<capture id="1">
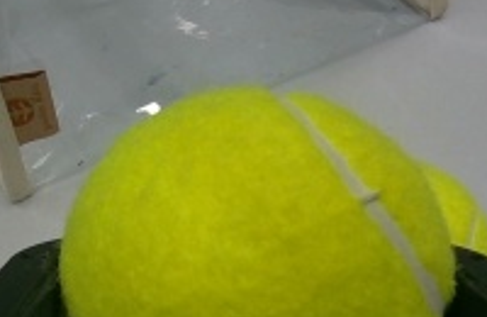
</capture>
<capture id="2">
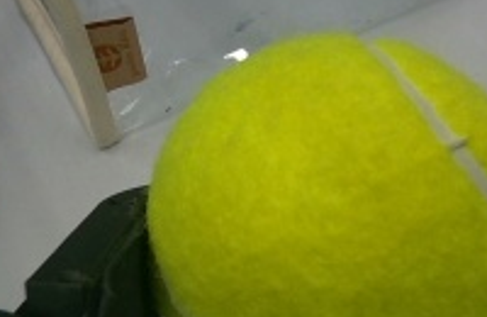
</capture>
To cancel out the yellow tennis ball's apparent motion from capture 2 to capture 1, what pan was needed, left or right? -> left
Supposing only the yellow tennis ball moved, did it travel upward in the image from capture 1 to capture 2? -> yes
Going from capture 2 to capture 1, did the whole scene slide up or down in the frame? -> down
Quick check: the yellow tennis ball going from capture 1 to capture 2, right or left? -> right
